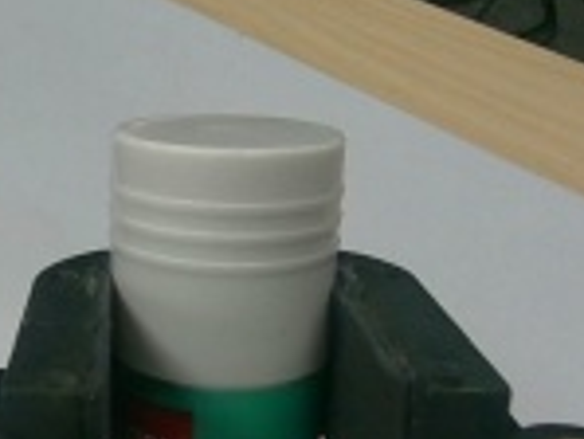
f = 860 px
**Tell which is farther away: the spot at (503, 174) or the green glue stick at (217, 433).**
spot at (503, 174)

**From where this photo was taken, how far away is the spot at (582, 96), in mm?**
442

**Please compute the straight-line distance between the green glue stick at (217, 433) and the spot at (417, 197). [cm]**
30

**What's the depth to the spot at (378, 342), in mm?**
84

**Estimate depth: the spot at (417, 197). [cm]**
38

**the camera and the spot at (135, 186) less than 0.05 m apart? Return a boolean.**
false

